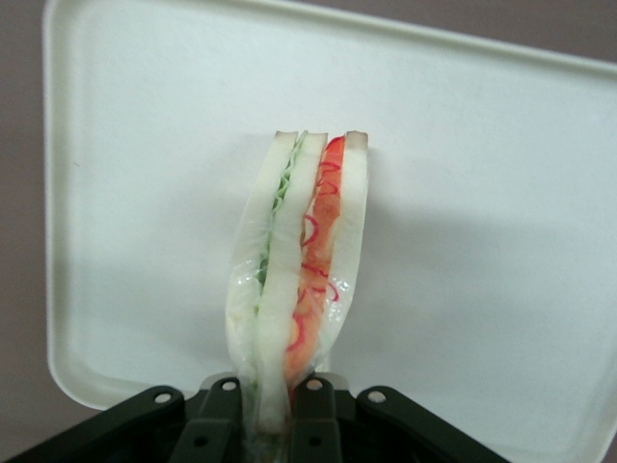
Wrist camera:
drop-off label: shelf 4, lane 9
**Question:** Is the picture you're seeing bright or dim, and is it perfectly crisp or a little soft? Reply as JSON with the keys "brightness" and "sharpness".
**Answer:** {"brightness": "dim", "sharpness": "a little soft"}

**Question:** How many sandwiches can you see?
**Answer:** There is one sandwich.

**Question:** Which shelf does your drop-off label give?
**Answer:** The label gives shelf 4.

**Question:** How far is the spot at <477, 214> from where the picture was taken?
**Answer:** ~220 mm

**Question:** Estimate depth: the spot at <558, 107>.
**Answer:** ~203 mm

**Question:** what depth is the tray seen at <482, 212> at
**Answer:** ~219 mm

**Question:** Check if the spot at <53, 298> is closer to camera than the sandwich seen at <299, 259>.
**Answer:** no

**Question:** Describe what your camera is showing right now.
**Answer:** A black gripper is at a wrapped sandwich with green and orange-red fillings, above a white tray on a brownish surface.

